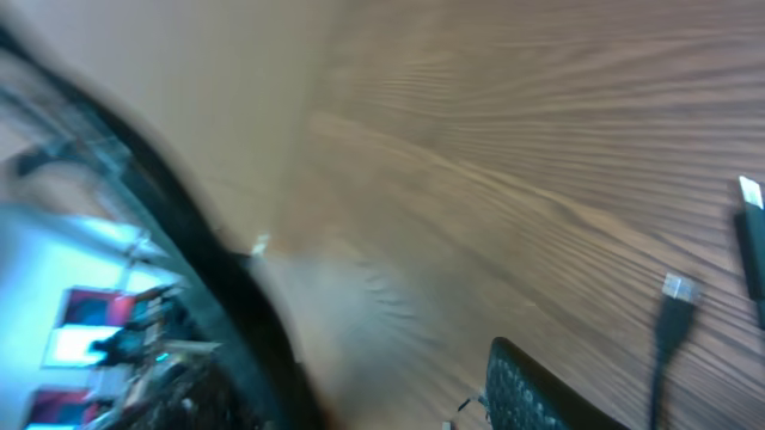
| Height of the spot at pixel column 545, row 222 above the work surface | 0 mm |
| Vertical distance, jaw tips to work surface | 205 mm |
